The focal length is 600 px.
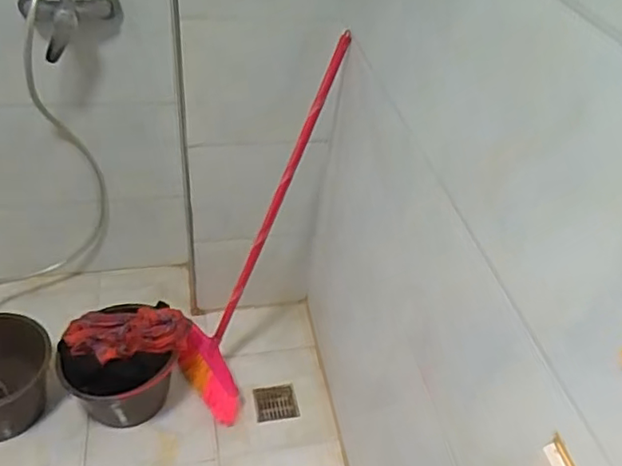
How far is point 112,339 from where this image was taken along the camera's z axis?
1416 mm

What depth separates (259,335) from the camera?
1.71 m

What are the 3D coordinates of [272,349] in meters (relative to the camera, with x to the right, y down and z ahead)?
(-0.105, 0.324, 1.668)

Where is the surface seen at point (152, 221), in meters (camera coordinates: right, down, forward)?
(-0.470, -0.034, 1.810)

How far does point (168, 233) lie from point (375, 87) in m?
0.87

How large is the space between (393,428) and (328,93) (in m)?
0.77

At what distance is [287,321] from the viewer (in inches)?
68.61

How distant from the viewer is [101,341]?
141.1 cm

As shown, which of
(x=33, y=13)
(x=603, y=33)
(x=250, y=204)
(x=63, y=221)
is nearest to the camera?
(x=603, y=33)

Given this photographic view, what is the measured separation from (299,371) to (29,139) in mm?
934

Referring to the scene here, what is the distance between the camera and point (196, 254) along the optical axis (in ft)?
5.34

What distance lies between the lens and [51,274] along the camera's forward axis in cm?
179.1

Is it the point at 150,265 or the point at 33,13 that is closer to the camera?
the point at 33,13

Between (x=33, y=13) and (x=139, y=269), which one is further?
(x=139, y=269)

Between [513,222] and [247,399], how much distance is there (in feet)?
3.47

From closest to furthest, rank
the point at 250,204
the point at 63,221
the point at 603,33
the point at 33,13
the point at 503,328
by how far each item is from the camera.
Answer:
1. the point at 603,33
2. the point at 503,328
3. the point at 33,13
4. the point at 250,204
5. the point at 63,221

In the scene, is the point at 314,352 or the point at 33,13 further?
the point at 314,352

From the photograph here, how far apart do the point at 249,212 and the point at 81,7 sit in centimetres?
61.3

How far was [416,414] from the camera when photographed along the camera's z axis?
1311 millimetres

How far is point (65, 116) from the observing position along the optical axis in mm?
1585

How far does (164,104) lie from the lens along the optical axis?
161.6 cm

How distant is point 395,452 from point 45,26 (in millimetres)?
1223

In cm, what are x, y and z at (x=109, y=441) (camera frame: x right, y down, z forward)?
(-47.4, 49.2, 143.5)
